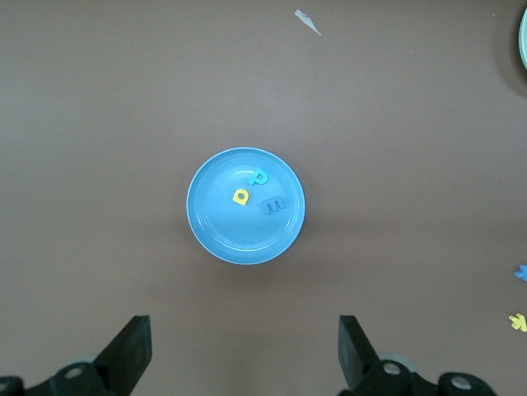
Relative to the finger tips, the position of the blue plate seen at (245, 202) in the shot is higher.
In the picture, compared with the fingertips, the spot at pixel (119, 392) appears lower.
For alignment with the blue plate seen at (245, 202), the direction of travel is left.
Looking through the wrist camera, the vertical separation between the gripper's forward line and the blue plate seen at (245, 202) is 1 inch up.
